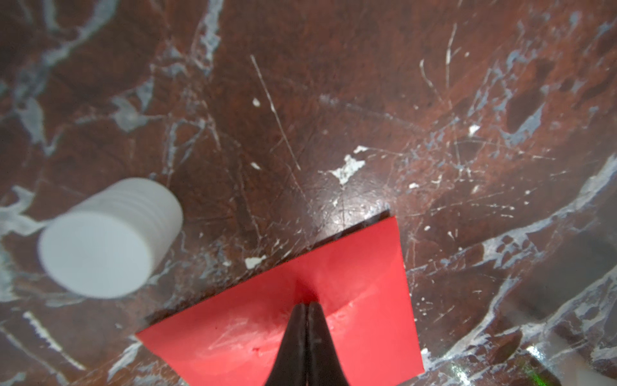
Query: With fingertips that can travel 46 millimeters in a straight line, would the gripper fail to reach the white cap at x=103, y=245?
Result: yes
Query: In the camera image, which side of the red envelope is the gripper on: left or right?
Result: right
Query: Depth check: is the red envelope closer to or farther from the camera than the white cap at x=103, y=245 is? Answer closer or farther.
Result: farther
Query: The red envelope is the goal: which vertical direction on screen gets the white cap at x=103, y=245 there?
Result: down
